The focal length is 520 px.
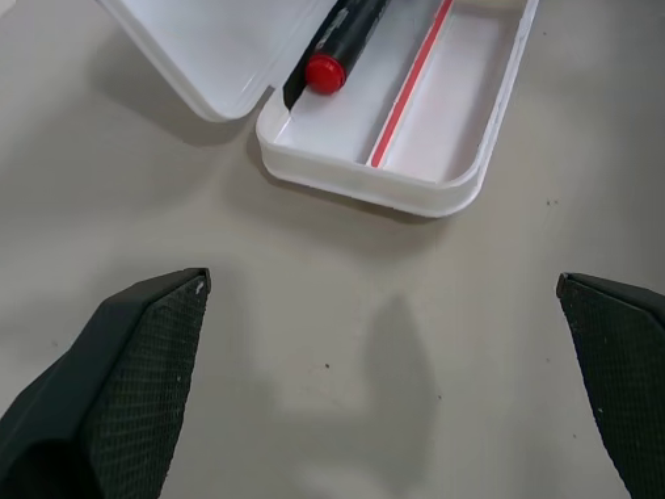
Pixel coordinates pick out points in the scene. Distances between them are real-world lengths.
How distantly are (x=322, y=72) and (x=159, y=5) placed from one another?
71 millimetres

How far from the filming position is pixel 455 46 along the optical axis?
23.5 cm

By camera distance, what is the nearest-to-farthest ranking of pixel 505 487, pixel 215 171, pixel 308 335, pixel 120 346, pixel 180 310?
pixel 120 346
pixel 180 310
pixel 505 487
pixel 308 335
pixel 215 171

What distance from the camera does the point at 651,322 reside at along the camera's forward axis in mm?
73

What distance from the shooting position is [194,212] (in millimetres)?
204

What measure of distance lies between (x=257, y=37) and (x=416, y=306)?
4.88 inches

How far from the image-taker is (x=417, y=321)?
0.561 ft

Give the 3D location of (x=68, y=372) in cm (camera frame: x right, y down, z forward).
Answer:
(-3.3, 1.5, 6.5)

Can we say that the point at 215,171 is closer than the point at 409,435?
No

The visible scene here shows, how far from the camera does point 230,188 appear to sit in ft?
0.687

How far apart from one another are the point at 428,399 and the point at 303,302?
53 millimetres

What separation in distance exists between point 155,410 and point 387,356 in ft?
0.318

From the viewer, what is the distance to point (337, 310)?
0.176 meters

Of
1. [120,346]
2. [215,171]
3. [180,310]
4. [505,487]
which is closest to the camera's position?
[120,346]

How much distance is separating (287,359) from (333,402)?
0.021 m

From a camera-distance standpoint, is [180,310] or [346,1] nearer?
[180,310]

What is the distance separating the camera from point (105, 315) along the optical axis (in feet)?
0.247

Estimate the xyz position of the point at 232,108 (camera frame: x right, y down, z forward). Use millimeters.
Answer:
(-37, -52, 192)

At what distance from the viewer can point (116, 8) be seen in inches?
6.08

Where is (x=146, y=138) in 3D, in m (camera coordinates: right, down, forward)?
(-0.080, -0.048, 0.225)

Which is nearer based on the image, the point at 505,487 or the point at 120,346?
the point at 120,346

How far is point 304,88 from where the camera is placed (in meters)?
0.228

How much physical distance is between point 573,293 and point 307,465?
0.282 feet
